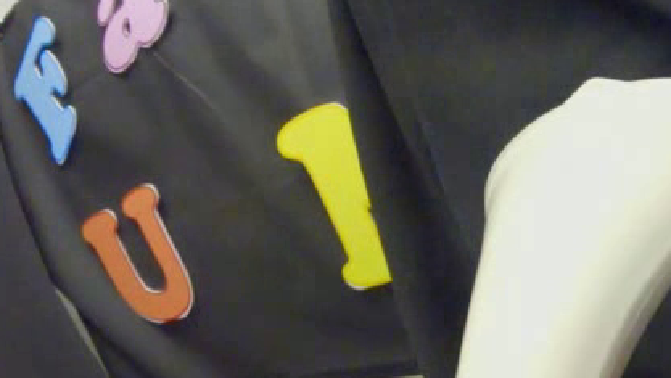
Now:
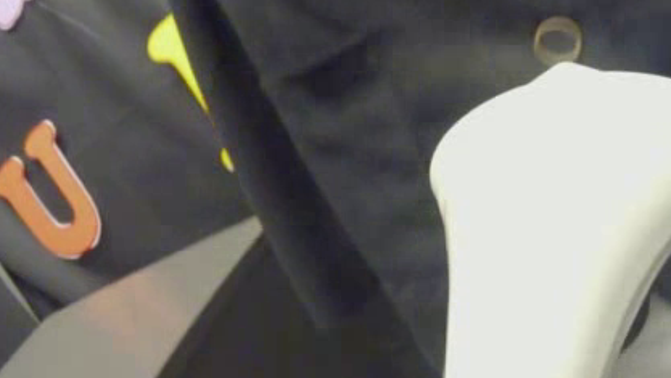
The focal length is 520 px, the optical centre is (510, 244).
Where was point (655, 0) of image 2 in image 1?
out of view
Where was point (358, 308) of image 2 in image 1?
out of view
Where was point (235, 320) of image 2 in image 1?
out of view
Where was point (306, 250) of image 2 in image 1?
out of view
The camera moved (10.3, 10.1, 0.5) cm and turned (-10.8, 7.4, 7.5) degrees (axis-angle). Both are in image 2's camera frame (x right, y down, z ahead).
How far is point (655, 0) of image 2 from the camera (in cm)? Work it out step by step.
In image 1: out of view, so can't triangulate
Depth ≈ 21.5 cm
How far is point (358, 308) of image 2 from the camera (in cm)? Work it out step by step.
In image 1: out of view, so can't triangulate
Depth ≈ 40.4 cm
